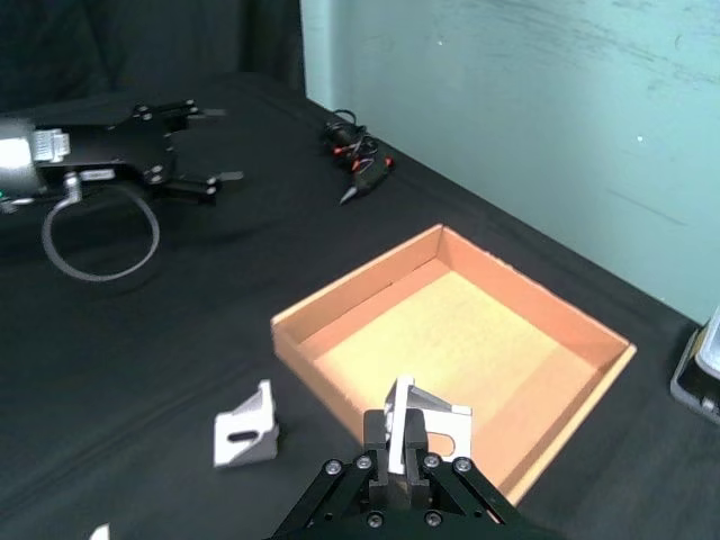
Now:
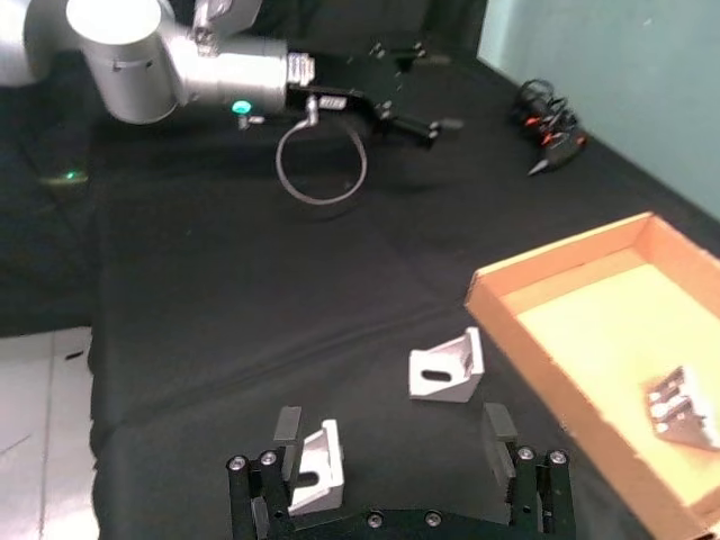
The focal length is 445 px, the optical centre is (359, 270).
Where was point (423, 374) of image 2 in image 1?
[230, 438]
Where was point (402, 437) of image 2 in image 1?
[207, 515]
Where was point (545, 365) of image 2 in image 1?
[342, 401]
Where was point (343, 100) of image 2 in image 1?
[110, 170]
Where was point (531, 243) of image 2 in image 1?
[344, 272]
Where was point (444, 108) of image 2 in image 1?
[257, 149]
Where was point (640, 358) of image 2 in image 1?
[445, 365]
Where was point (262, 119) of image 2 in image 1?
[31, 199]
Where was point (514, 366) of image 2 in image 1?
[325, 405]
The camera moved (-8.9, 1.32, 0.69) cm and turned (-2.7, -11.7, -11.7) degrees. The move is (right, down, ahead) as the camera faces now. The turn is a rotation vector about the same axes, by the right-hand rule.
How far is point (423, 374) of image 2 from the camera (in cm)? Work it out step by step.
In image 1: (230, 438)
Lens distortion: small
With the camera's turn undone = (230, 438) rotated by (2.7, 11.7, 11.7) degrees = (298, 389)
Disparity in x = 298 - 423 = -125 px
Pixels from centre = 298 - 359 = -61 px
Depth = (focal length × move right - pixels from centre × move ahead) / disparity = (445 × (-8.9) - (-61) × 0.69) / (-125) = (-3960.5 - (-42.09)) / (-125) = -3918.41 / (-125) = 31.3 cm
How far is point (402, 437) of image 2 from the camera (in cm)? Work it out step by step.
In image 1: (207, 515)
Lens distortion: small
With the camera's turn undone = (207, 515) rotated by (2.7, 11.7, 11.7) degrees = (265, 452)
Disparity in x = 265 - 402 = -137 px
Pixels from centre = 265 - 359 = -94 px
Depth = (focal length × move right - pixels from centre × move ahead) / disparity = (445 × (-8.9) - (-94) × 0.69) / (-137) = (-3960.5 - (-64.86)) / (-137) = -3895.64 / (-137) = 28.4 cm
